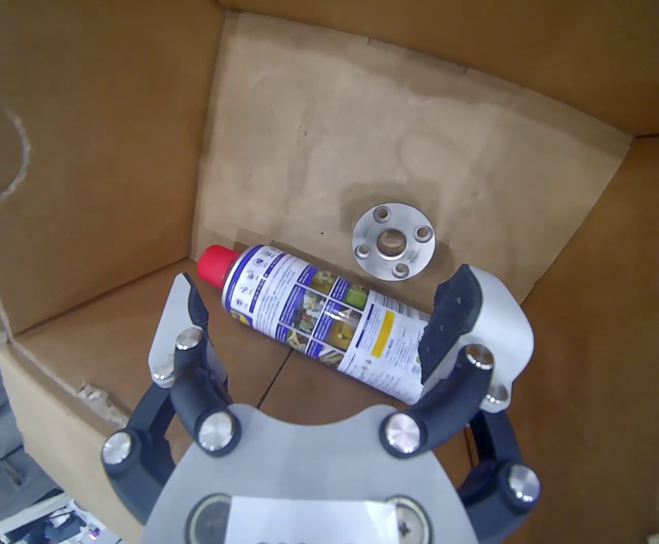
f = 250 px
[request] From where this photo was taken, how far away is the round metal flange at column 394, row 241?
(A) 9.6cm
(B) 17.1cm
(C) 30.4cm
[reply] B
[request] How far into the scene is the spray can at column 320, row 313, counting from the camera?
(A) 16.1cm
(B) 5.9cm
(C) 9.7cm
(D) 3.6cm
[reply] A
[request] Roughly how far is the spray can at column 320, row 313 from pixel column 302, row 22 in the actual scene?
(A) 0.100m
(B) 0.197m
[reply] B
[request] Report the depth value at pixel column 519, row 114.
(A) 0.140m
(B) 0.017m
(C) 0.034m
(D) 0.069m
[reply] A
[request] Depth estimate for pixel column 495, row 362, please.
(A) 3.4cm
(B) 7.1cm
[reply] B
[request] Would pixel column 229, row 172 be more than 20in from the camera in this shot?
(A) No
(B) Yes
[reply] A
